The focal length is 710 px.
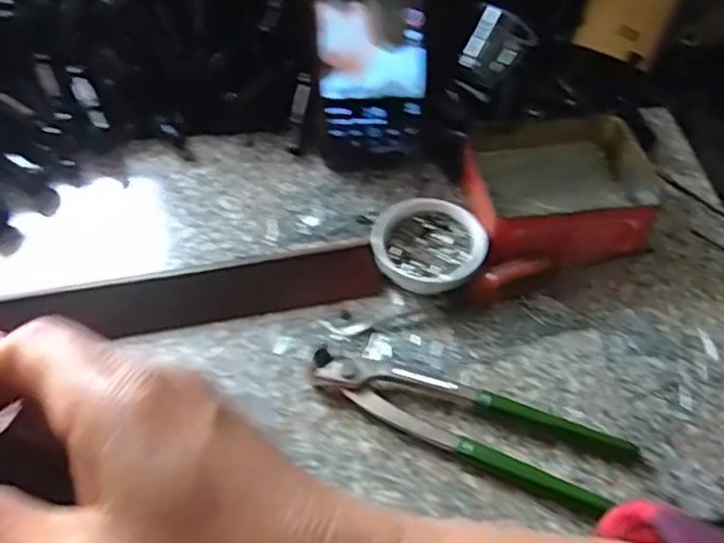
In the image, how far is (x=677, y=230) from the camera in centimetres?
52.2

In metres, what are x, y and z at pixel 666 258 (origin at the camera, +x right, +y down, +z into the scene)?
(0.223, -0.010, 0.508)

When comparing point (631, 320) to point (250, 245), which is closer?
point (631, 320)

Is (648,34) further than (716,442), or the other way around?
(648,34)

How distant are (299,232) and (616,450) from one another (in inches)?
10.47

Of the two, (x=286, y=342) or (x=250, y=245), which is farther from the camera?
(x=250, y=245)

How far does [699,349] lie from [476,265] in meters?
0.156

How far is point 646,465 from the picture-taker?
0.406 metres

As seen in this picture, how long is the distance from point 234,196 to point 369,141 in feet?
0.371

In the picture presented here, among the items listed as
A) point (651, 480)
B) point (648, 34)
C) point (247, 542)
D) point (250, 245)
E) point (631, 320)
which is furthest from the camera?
point (648, 34)

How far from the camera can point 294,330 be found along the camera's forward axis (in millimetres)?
474

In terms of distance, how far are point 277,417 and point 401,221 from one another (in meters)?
0.160

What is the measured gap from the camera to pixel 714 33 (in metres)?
0.667

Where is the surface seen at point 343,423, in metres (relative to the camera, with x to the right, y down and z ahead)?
(-0.011, 0.091, 0.427)

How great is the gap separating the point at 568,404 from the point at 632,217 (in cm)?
14.3

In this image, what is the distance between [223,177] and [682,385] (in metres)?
0.366

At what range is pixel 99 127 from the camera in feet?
1.843

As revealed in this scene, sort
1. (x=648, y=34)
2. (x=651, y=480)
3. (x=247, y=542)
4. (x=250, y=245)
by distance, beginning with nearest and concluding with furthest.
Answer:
1. (x=247, y=542)
2. (x=651, y=480)
3. (x=250, y=245)
4. (x=648, y=34)

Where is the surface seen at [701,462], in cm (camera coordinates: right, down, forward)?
(19.8, 11.2, 40.5)

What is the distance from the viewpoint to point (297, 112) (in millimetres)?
585

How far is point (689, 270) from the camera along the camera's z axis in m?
0.500

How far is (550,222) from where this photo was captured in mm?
482

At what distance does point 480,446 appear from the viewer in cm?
40.6
